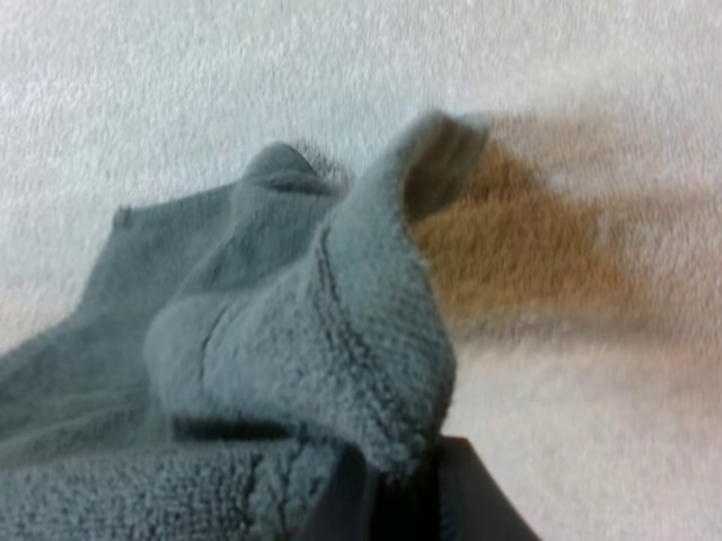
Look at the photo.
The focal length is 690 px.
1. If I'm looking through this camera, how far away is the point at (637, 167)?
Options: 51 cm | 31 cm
31 cm
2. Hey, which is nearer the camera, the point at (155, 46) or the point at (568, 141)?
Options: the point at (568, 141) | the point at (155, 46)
the point at (568, 141)
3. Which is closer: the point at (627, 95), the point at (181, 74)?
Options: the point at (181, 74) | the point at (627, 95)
the point at (627, 95)
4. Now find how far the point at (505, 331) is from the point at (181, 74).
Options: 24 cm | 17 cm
24 cm
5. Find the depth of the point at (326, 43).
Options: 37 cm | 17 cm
37 cm
